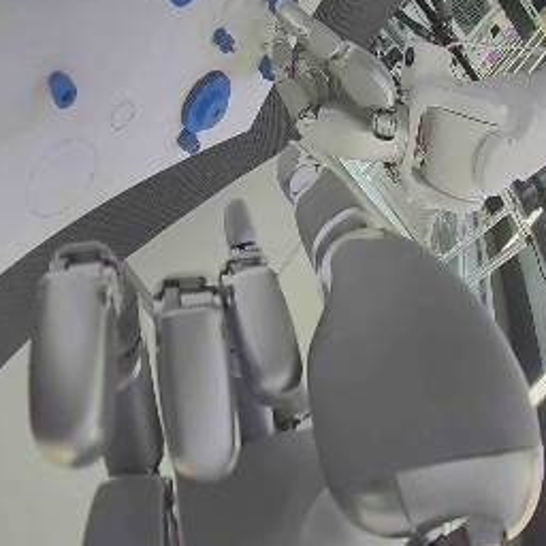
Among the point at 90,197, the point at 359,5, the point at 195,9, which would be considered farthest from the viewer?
the point at 359,5

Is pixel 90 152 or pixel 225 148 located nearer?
pixel 90 152

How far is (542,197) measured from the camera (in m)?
0.476

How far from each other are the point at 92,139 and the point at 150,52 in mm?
71

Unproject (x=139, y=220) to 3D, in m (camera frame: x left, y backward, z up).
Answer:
(0.180, -0.365, 0.054)

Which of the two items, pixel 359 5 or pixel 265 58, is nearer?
pixel 265 58

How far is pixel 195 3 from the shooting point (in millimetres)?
179

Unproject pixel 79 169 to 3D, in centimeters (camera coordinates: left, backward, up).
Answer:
(16.3, -20.8, 6.6)

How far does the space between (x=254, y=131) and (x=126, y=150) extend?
275 mm

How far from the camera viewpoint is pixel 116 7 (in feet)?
0.434

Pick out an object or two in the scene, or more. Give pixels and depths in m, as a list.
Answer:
- gear (207,99): 0.267 m

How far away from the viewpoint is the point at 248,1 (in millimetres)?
211

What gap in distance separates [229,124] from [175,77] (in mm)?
152

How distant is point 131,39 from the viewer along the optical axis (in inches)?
6.34

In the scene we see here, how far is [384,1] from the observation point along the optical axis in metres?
0.431

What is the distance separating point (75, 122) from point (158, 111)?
0.291ft

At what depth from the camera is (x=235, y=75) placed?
299mm

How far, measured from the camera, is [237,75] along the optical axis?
0.302 m
